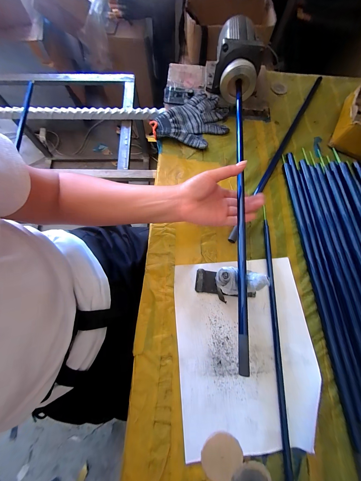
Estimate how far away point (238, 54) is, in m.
0.385
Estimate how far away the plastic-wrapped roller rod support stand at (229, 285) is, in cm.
29.2
